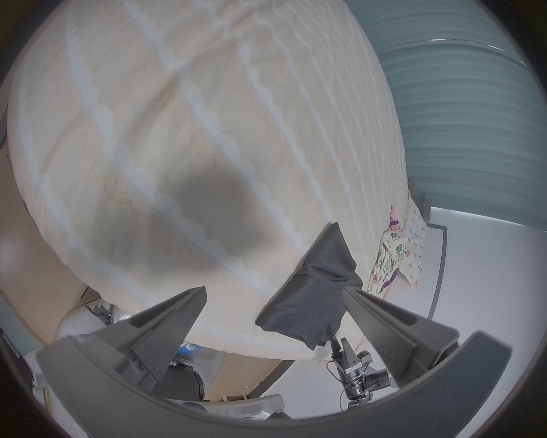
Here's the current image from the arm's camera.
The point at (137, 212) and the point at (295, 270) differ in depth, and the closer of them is the point at (137, 212).
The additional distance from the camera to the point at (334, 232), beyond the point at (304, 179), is 3.6 centimetres.
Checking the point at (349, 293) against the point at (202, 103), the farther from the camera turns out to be the point at (202, 103).
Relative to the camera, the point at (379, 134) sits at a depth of 39.1 centimetres.
